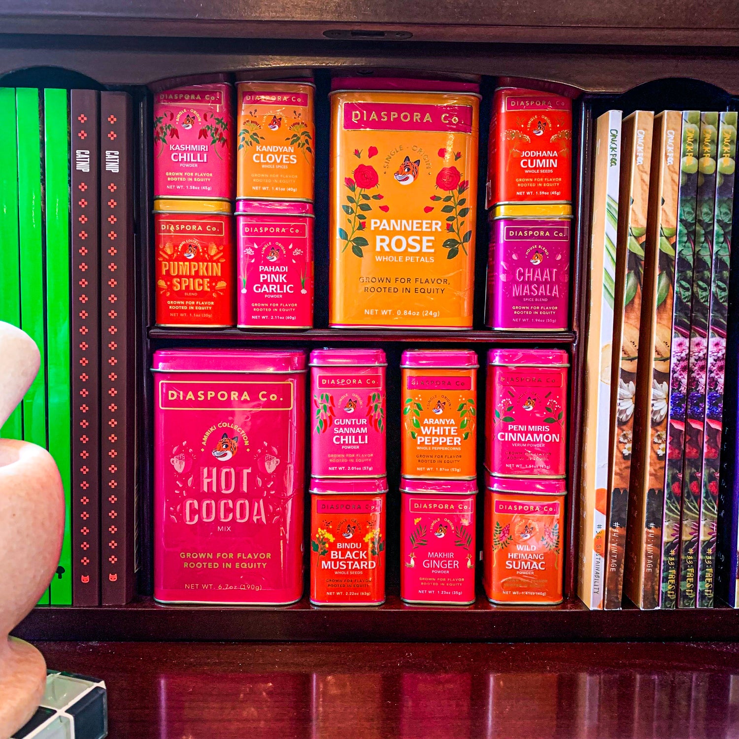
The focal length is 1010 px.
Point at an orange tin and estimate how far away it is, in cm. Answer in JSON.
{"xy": [402, 202], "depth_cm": 54.3}
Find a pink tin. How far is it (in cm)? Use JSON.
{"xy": [227, 475], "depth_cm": 53.7}
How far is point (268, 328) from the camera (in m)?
0.543
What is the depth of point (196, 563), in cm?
53.9
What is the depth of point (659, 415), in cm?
53.4
